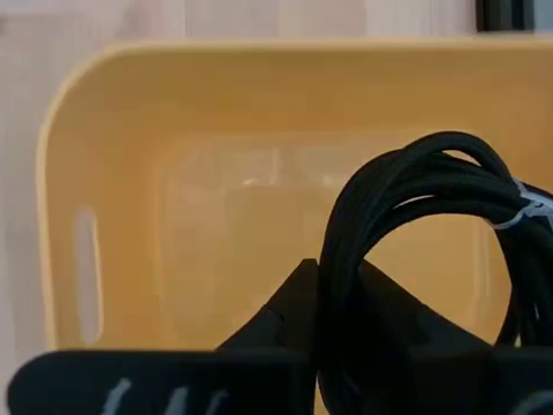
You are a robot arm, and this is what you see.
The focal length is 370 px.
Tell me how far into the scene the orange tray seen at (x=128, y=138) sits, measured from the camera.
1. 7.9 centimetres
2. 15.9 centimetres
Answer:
2.
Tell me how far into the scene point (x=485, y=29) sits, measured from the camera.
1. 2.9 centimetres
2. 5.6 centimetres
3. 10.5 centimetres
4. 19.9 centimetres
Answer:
4.
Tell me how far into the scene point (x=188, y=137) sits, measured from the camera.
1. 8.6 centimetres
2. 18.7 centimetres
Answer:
2.
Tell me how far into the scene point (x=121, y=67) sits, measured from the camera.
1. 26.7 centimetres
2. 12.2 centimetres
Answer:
2.
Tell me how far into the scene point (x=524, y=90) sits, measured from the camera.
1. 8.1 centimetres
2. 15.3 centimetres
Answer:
2.
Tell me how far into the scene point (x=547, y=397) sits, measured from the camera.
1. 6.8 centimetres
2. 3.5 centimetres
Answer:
2.
